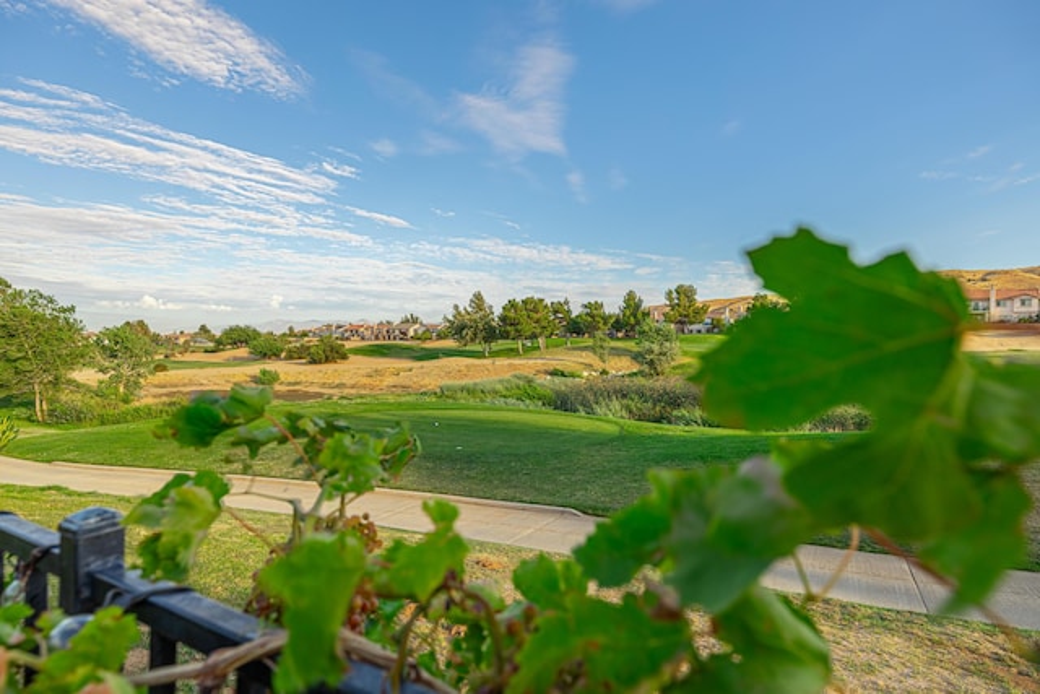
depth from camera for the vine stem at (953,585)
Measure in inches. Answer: 9.6 inches
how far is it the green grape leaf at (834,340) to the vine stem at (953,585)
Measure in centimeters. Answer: 9.3 centimeters
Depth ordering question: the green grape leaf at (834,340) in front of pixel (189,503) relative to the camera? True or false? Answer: True
